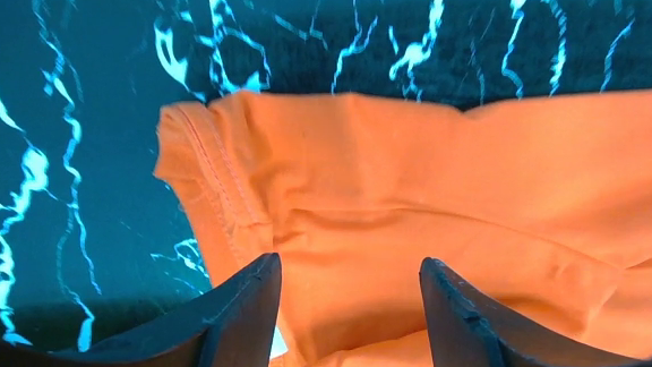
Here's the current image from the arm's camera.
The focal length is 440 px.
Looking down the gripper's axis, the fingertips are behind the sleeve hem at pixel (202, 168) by 0.06 m.
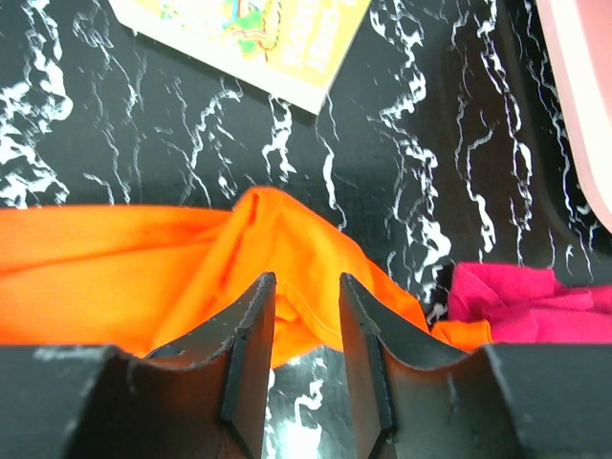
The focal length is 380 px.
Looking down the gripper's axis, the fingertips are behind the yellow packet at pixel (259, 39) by 0.25 m.
